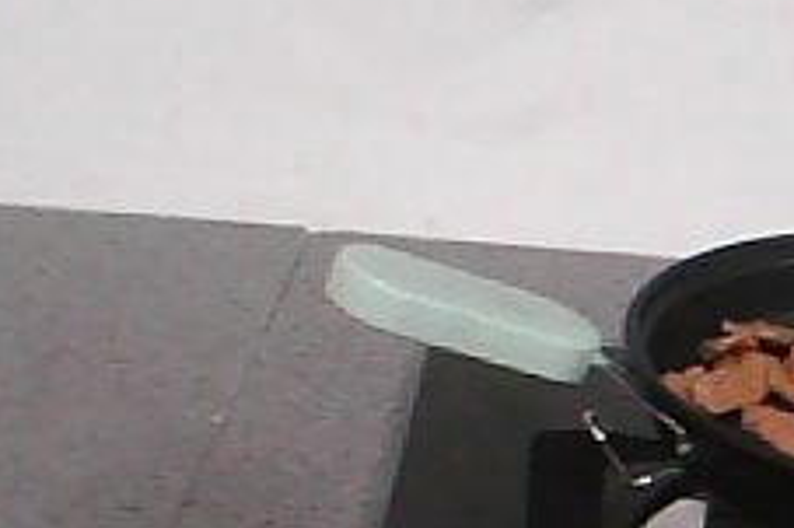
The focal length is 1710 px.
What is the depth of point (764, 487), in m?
0.394
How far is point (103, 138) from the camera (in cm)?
69.1
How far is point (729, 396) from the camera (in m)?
0.454
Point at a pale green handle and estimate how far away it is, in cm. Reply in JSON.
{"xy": [407, 295], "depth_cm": 37.5}
